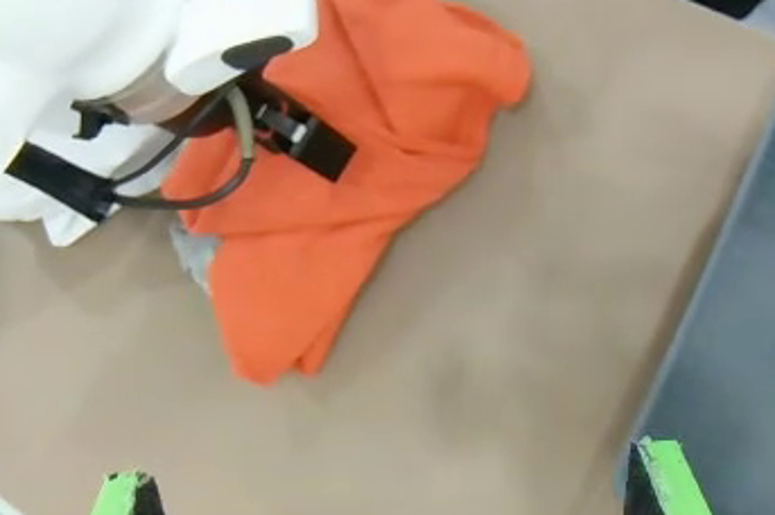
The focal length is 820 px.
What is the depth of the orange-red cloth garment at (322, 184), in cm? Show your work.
Actual span ≈ 27.2 cm
Endpoints: (222, 335), (443, 2)
Span in the image = √((443 - 222)² + (335 - 2)²) = 400 px
Distance = focal length × actual span / span in the image = 820 × 27.2 / 400 = 55.8 cm
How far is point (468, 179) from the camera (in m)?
0.588
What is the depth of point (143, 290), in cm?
62.2
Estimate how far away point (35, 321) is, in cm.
63.7
